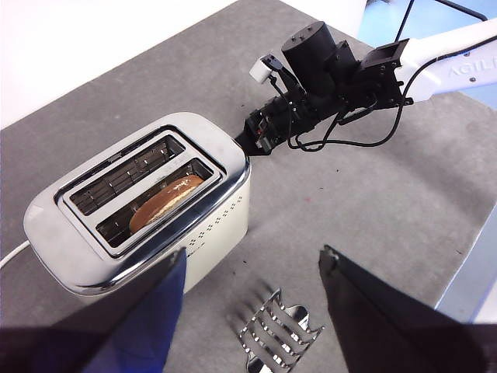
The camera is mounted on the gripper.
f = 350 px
I want a half-size crop that excludes the toaster. Which half do I discard, right or left?
(A) left (B) right
-> A
Which half of the photo should I crop off to keep the toaster, left or right?
(A) right (B) left
-> A
